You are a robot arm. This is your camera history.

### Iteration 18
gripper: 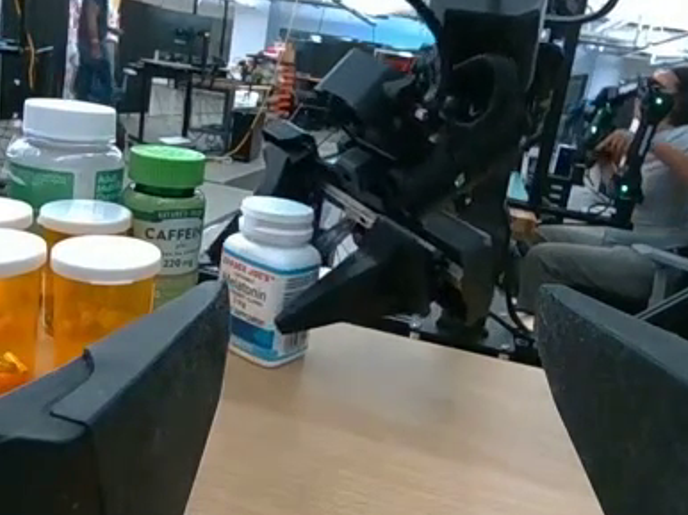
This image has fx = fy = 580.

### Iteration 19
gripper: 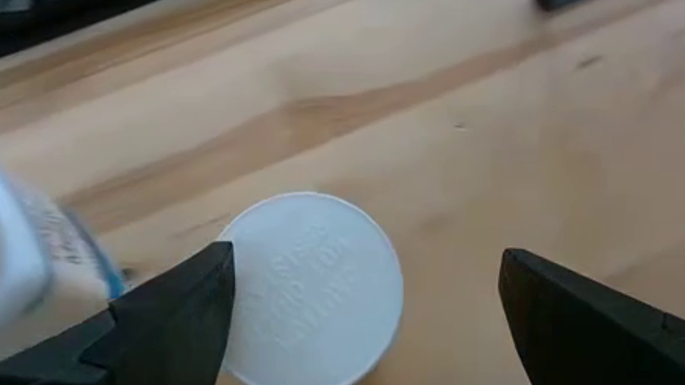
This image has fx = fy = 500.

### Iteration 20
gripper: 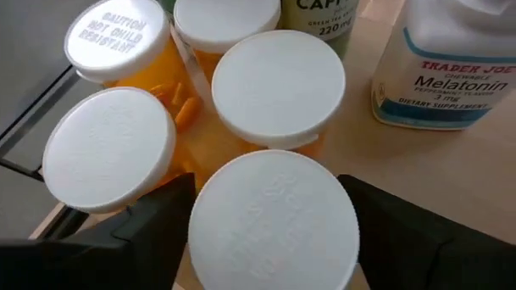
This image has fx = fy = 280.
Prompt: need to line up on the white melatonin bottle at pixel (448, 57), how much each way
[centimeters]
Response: 6.4 centimetres to the right, 5.0 centimetres up

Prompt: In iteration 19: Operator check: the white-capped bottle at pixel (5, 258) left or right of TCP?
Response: Left

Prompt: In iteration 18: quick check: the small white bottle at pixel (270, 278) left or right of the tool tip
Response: Left

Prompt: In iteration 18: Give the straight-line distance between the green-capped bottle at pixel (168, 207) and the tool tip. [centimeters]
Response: 24.9 centimetres

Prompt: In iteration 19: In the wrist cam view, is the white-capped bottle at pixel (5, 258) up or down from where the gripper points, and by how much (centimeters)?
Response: 0.3 centimetres up

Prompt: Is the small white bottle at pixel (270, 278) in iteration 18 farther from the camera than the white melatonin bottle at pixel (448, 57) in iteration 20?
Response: Yes

